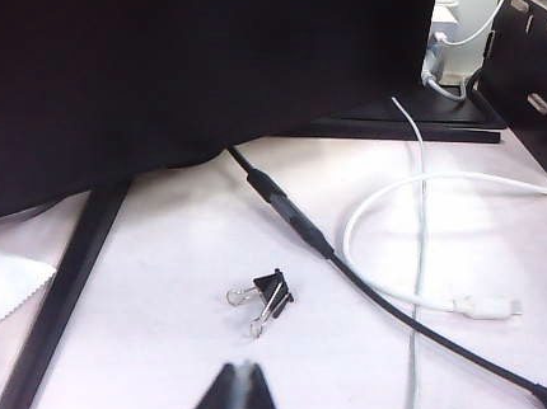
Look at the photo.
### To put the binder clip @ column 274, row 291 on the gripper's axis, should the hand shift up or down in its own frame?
down

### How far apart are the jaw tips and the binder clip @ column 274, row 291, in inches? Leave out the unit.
8.9

